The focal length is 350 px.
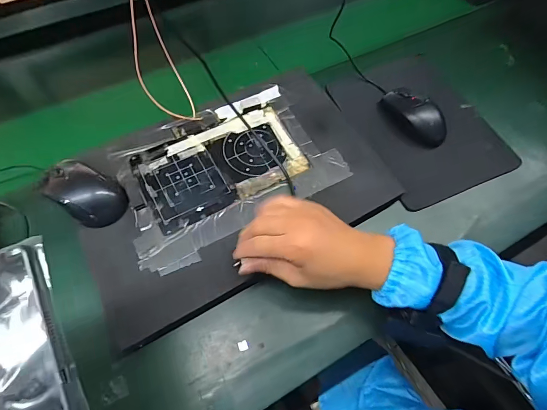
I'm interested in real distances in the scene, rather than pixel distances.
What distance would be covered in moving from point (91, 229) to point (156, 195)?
83 mm

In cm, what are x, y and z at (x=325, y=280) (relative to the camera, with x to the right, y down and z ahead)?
(5.4, 7.7, 35.5)

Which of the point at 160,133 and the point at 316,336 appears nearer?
the point at 316,336

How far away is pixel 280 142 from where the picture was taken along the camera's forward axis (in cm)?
48.5

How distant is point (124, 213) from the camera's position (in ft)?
1.40

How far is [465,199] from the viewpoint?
565 mm

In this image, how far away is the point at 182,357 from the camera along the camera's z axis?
387 millimetres

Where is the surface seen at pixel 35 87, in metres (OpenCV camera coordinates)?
(-0.471, -0.233, 0.696)

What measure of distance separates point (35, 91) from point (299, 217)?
656mm

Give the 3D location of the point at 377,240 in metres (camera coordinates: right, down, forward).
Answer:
(0.112, 0.038, 0.370)

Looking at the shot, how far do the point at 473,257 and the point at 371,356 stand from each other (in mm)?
315

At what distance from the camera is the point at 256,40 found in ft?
1.96

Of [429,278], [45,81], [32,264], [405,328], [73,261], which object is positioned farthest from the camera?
[45,81]

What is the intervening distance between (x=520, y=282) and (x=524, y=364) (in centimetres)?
8.8

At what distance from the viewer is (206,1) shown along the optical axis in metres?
0.72

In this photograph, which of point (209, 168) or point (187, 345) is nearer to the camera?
point (187, 345)

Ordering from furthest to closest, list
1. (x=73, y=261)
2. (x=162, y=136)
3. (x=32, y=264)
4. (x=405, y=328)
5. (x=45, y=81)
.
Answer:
(x=45, y=81) → (x=162, y=136) → (x=73, y=261) → (x=405, y=328) → (x=32, y=264)

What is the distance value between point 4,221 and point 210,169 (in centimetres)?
25.6

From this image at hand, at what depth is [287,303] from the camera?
0.41 metres

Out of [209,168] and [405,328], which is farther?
[209,168]

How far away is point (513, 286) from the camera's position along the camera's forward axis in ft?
1.08

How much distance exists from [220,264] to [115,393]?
16.9 cm

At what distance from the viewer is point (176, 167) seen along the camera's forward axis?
0.46m
